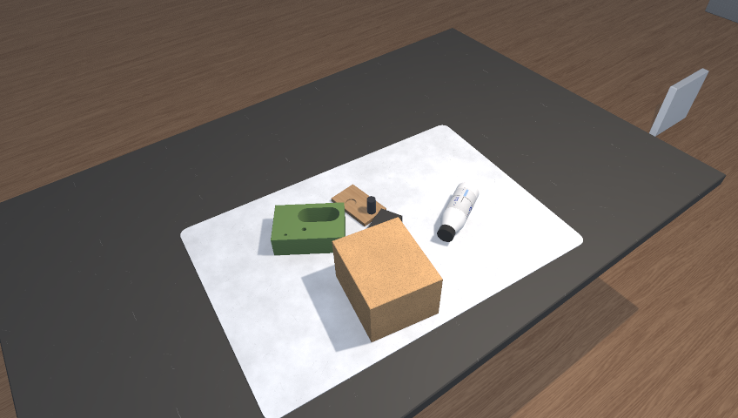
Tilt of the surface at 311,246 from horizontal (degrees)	90 deg
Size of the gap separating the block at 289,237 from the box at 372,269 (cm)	4.0 cm
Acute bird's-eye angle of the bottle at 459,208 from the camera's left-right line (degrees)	64 deg
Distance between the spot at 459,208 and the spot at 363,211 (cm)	17.7 cm
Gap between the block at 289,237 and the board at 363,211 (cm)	1.0 cm
